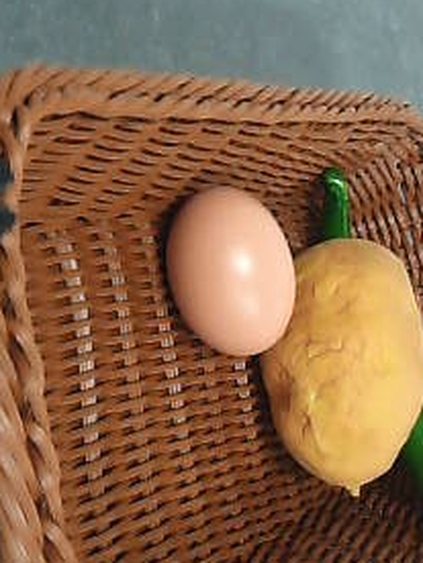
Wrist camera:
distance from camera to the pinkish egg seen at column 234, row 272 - 12 inches
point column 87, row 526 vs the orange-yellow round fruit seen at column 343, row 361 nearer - point column 87, row 526
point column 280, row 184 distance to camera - 15 inches
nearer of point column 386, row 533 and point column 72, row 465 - point column 72, row 465
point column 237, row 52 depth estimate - 16 inches
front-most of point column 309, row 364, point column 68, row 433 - point column 68, row 433
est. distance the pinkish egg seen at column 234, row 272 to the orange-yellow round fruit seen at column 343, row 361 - 2 inches
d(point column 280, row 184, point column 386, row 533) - 6 inches
